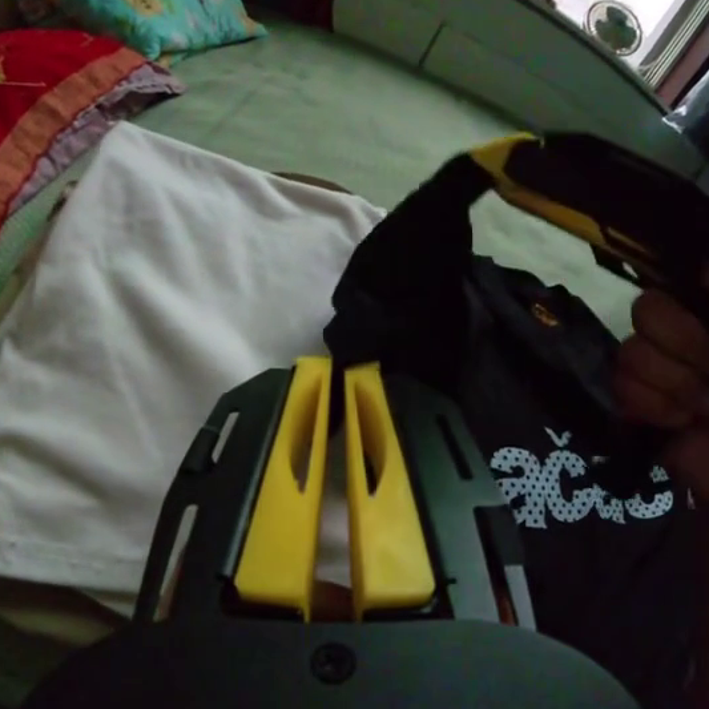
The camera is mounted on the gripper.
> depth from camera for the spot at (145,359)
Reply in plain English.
The distance from the camera to the spot at (145,359) is 193 millimeters.
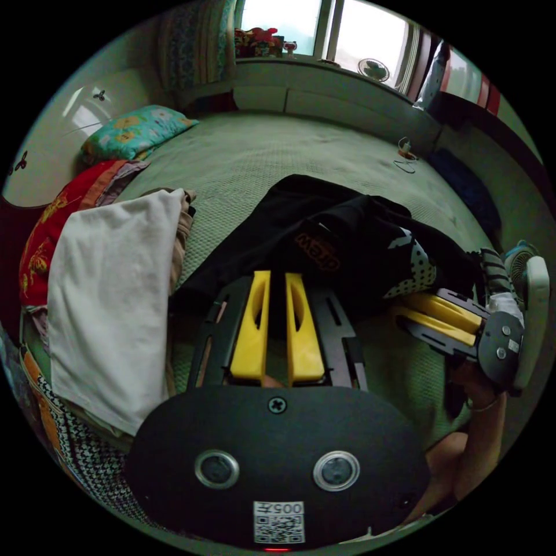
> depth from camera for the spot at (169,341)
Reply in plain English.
The distance from the camera to the spot at (169,341) is 178 millimeters.
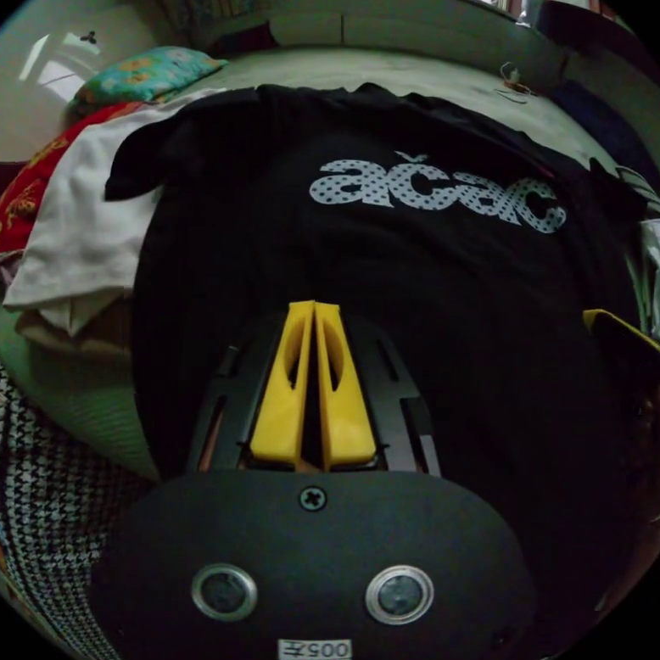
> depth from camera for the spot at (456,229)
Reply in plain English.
The distance from the camera to the spot at (456,229) is 209 millimeters.
